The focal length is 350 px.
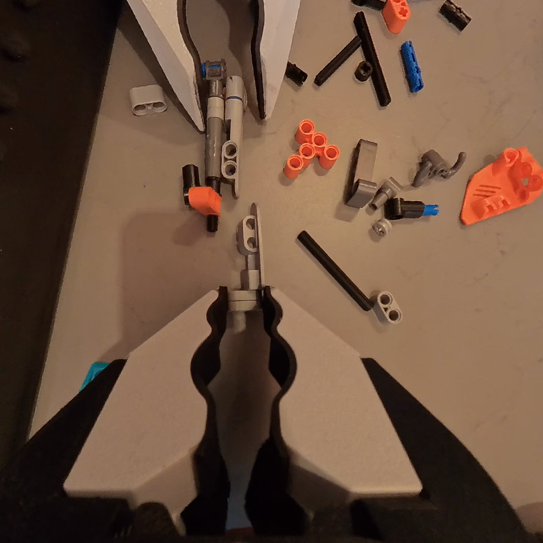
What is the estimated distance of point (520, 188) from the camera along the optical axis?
0.19 metres

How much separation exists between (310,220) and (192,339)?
0.09 meters

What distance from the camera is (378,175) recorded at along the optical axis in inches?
7.18

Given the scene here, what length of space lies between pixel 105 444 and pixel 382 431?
0.06 metres

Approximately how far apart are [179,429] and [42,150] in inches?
5.01

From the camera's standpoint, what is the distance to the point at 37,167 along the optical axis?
5.37 inches

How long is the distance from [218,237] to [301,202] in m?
0.04

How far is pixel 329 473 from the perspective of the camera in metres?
0.06

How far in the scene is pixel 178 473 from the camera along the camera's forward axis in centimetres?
6.1

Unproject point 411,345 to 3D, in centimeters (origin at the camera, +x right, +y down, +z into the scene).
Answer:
(6.5, 3.6, 16.5)

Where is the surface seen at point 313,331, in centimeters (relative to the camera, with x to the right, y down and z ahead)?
(1.2, 1.9, 10.5)

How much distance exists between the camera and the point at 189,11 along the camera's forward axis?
0.604 ft

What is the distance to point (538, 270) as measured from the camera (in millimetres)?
186

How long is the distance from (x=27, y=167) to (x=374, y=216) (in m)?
0.15

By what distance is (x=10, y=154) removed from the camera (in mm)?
133

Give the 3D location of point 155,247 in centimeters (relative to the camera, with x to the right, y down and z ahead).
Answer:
(-5.2, -1.0, 15.5)

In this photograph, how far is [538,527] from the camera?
15.5 cm
